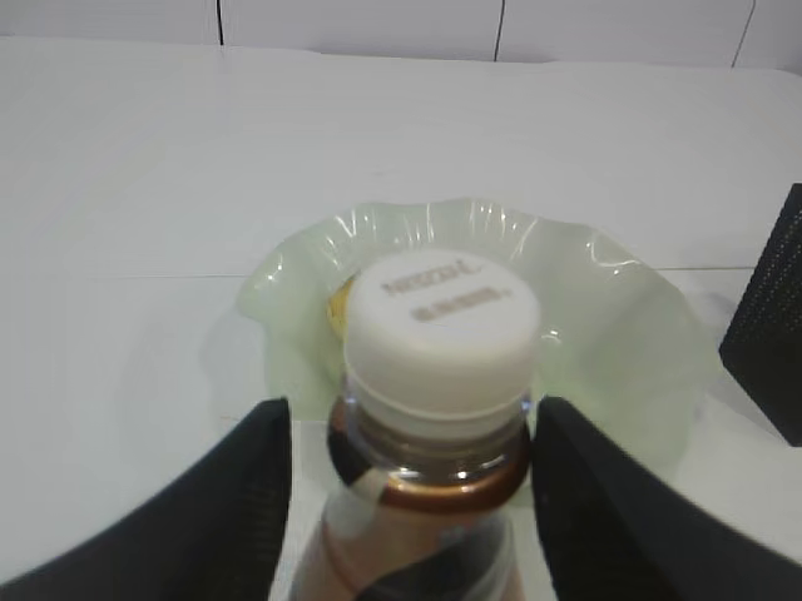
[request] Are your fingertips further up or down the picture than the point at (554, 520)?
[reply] up
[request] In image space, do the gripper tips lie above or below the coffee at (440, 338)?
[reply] below
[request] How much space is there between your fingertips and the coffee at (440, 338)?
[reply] 0.038 m
